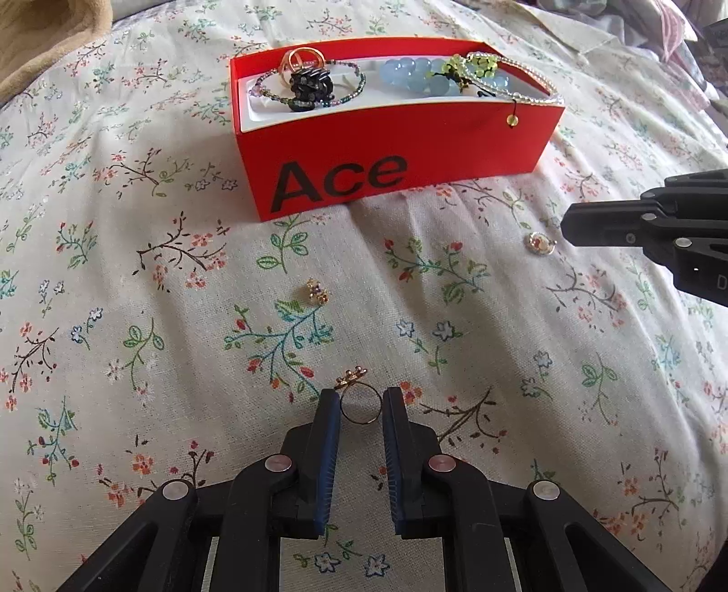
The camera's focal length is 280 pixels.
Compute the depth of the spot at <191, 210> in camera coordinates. 16.4cm
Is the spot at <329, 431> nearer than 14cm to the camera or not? yes
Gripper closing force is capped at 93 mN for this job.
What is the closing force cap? 93 mN
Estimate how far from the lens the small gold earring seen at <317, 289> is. 14.5cm
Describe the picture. Black gripper jaws surround a small gold hoop on a floral cloth, with other small pieces nearby, a red box of jewelry behind and another black gripper at the right.
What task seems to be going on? Picking up small jewelry pieces
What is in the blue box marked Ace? The box marked Ace is red; it holds bracelets and other jewelry.
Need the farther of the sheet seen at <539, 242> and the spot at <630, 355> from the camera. the sheet seen at <539, 242>
